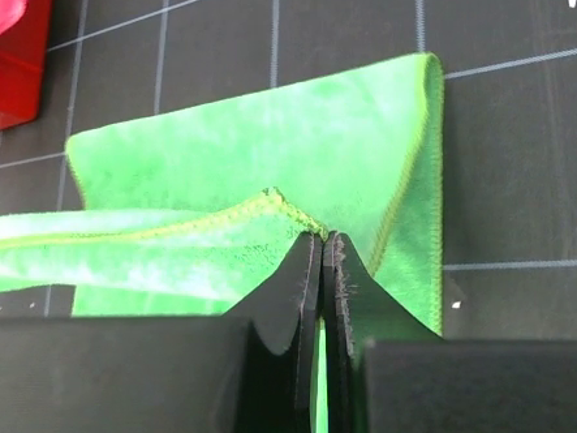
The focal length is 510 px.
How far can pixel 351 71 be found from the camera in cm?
31.4

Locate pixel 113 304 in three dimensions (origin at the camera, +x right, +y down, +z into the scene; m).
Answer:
(-0.125, 0.063, 0.383)

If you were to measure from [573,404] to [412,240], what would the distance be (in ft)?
0.814

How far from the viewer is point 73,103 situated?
46.0 cm

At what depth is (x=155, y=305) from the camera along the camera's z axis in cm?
35.9

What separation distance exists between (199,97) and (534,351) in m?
0.371

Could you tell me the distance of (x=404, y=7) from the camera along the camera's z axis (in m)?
0.303

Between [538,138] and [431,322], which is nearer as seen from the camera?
[431,322]

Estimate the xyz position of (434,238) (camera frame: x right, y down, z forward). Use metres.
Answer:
(0.078, 0.011, 0.269)

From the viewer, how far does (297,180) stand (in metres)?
0.319

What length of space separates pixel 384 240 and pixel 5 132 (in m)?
0.407

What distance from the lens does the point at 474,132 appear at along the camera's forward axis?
269 mm

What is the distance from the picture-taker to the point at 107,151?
16.27 inches

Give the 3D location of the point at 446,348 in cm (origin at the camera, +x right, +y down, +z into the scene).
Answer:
(1.2, 1.0, 3.9)

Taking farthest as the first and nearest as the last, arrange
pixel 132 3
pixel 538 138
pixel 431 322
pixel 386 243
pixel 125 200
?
pixel 132 3 → pixel 125 200 → pixel 386 243 → pixel 538 138 → pixel 431 322

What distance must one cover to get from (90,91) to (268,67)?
0.611 feet

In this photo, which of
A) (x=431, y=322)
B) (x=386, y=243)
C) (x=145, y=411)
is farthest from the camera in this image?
(x=386, y=243)

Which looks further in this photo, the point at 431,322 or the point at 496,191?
the point at 496,191

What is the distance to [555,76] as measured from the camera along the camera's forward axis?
0.820 ft

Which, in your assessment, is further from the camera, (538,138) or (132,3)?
(132,3)

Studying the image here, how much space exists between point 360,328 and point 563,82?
0.228m

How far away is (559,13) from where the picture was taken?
0.830ft

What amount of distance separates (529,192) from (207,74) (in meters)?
0.243
